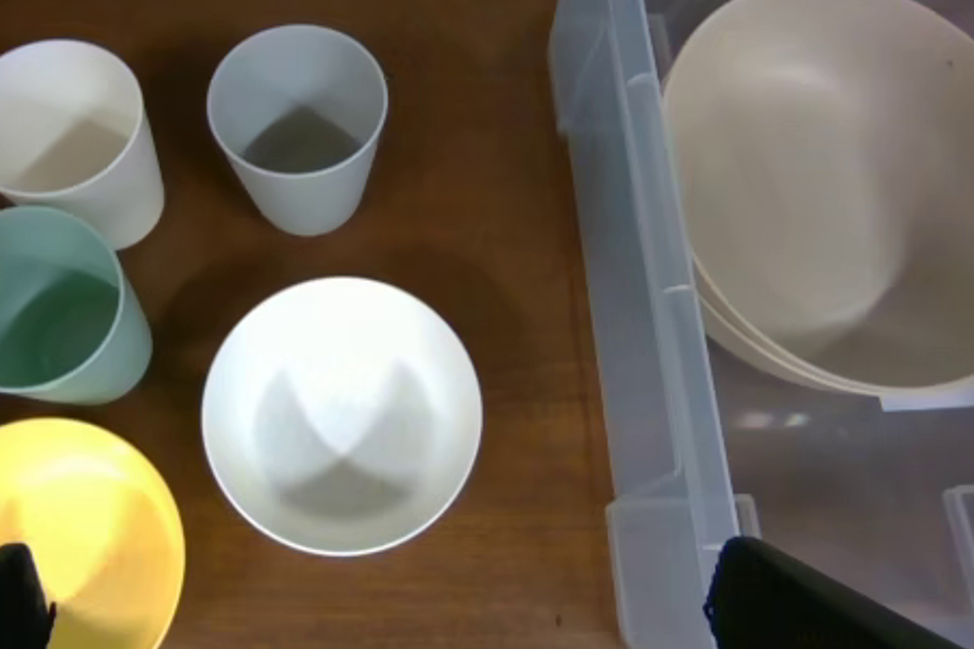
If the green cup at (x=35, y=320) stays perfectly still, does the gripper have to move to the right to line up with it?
no
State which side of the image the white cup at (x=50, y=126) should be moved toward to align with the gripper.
right
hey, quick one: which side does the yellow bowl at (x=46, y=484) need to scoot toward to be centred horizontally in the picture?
right
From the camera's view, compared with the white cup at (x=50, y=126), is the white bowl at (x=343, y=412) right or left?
right
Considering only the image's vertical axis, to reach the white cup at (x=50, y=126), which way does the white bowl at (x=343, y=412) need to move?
up
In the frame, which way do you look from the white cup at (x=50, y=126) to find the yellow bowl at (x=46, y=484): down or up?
down
